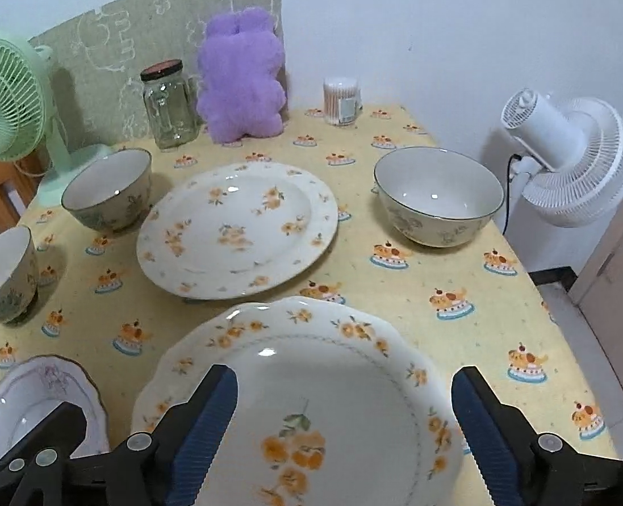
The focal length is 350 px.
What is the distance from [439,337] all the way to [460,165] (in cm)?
18.7

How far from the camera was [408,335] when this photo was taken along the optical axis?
0.27 meters

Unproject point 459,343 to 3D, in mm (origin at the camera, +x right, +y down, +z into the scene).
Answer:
(120, 73, 260)

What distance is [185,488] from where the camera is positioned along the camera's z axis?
0.220 feet

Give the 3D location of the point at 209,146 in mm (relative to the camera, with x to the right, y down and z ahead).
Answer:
(-164, -170, 523)

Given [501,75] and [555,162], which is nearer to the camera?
[555,162]

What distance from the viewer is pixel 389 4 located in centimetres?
48.5

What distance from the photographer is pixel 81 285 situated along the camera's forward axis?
333 millimetres

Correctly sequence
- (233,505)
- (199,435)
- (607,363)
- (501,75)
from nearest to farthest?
(199,435)
(233,505)
(501,75)
(607,363)

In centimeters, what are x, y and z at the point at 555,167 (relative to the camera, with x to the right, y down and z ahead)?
(44.9, -17.2, 52.7)

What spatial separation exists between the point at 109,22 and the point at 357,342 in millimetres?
636

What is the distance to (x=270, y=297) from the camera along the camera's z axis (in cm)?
30.7

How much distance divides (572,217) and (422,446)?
21.21 inches

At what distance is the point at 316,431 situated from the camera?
21.3 centimetres

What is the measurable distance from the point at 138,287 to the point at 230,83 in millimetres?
323

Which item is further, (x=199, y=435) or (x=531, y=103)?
(x=531, y=103)

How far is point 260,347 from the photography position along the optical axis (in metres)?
0.25

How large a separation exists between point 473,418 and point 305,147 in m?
0.46

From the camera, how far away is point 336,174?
0.44 metres

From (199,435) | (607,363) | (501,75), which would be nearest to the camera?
(199,435)

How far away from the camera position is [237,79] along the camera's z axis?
1.530 ft

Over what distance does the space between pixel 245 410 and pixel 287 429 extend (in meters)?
0.03

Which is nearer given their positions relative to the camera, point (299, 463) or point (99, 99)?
point (299, 463)
